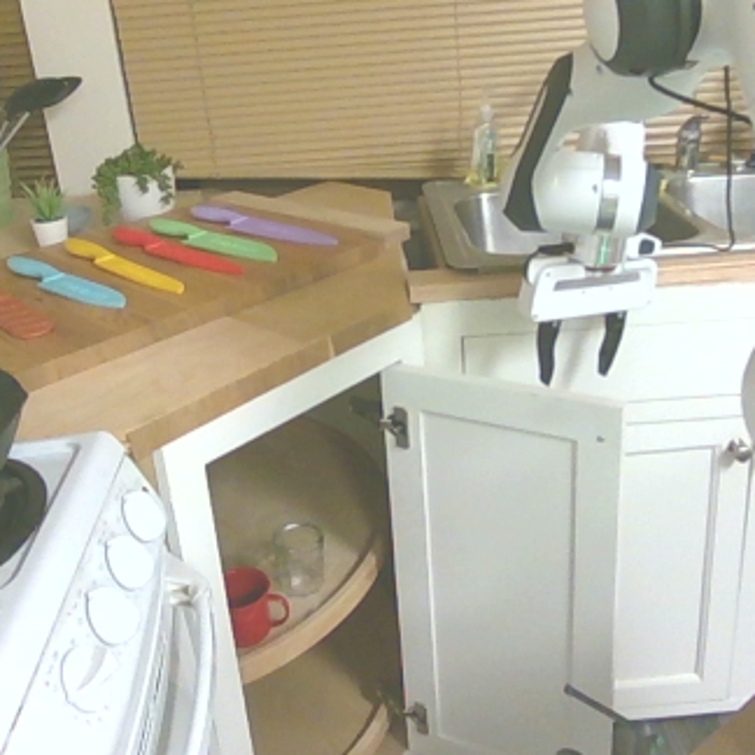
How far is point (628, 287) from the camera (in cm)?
121.3
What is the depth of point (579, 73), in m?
0.888
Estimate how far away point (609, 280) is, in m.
1.199
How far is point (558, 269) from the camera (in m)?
1.153
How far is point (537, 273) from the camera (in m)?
1.148
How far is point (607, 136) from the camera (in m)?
1.086
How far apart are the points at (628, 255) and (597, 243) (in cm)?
5.1
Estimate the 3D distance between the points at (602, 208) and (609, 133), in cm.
10.9
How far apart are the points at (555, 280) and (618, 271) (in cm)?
9.8
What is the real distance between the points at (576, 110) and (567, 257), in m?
0.300
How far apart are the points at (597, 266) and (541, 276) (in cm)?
7.8
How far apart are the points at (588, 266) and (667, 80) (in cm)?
37.3
